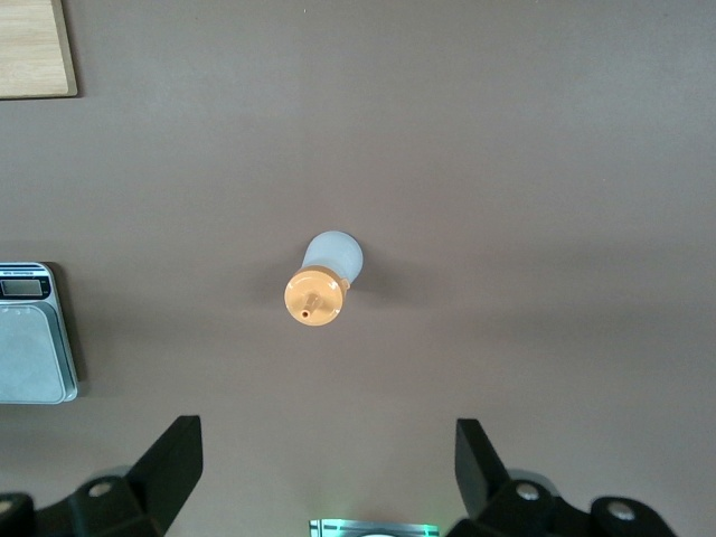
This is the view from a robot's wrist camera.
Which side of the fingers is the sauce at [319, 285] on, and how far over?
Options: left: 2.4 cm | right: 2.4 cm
left: 2.4 cm
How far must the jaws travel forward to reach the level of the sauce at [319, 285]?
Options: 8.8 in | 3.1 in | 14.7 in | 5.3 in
8.8 in
